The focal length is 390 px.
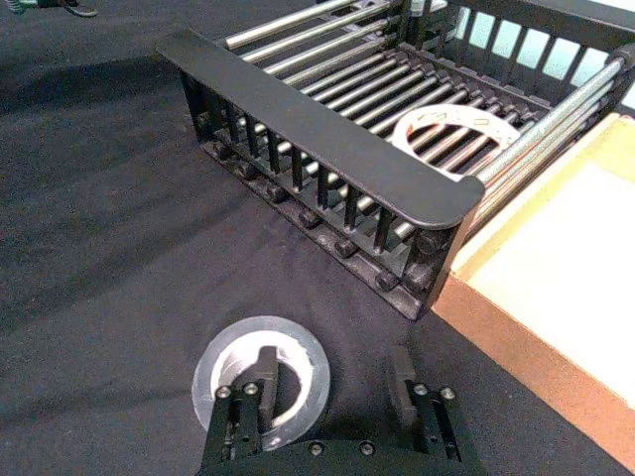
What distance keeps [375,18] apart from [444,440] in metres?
0.369

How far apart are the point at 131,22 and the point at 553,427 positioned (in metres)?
0.569

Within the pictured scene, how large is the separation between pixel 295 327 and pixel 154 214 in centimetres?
13.9

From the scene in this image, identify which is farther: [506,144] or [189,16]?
[189,16]

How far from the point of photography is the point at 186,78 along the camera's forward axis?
0.278 metres

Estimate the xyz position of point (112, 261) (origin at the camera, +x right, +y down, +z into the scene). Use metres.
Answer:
(-0.126, 0.011, 0.237)

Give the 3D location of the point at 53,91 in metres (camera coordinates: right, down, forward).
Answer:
(-0.252, -0.144, 0.365)

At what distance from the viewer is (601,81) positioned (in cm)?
23.0

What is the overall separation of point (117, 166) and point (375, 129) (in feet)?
0.656

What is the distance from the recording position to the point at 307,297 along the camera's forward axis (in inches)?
8.73

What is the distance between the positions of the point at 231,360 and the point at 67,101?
1.036ft

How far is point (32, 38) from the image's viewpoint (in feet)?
1.439

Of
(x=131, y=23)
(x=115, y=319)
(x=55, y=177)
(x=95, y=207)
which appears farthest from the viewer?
(x=131, y=23)

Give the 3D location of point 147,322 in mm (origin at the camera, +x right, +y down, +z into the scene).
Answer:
(-93, 43, 211)

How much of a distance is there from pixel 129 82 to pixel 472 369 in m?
0.386

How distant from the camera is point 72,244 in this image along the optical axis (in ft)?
0.805

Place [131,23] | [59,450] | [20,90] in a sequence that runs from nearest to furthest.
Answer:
1. [59,450]
2. [20,90]
3. [131,23]

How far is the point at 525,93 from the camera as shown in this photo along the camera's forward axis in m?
0.326

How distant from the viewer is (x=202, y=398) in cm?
17.1

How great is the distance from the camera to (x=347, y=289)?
22.5cm

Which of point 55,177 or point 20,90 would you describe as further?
point 20,90

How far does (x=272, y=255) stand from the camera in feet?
0.791

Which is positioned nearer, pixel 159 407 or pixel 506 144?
pixel 159 407
